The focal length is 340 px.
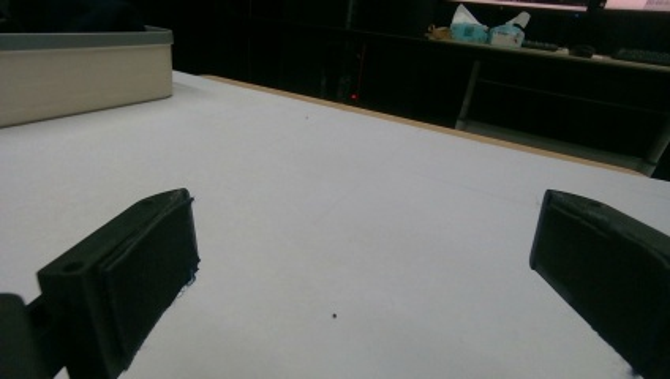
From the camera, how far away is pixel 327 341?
160mm

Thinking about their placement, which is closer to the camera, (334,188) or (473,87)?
(334,188)

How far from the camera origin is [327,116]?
0.484m

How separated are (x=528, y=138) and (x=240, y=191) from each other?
1.654 meters

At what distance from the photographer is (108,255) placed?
5.7 centimetres

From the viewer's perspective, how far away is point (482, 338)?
0.555 feet

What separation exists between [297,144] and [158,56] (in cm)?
24.7

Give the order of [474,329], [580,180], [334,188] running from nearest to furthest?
[474,329] → [334,188] → [580,180]

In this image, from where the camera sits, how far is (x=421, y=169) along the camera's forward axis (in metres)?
0.348

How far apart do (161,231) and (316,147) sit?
0.309 metres

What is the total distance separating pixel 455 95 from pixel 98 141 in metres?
1.628

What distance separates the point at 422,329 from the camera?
171 mm

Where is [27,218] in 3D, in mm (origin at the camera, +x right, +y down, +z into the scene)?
(-200, 19, 223)

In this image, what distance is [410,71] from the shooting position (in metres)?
1.677

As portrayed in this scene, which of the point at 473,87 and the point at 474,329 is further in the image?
the point at 473,87

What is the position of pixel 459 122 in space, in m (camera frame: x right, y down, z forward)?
(0.615, -0.330, 1.691)

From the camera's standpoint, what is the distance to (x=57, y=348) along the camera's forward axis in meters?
0.052
